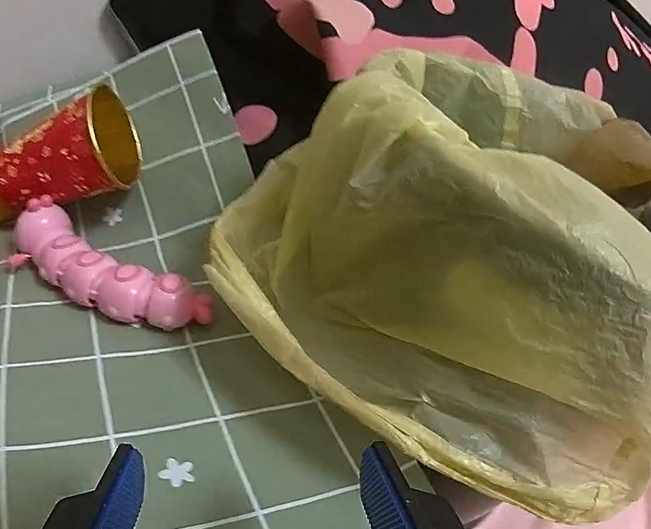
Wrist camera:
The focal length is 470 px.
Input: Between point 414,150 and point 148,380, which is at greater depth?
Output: point 148,380
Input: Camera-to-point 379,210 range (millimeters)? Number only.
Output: 164
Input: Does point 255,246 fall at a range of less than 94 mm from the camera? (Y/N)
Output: N.
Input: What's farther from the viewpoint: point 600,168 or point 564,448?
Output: point 600,168
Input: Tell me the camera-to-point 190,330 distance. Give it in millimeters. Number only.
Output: 242
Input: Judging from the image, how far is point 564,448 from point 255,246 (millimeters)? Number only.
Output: 158
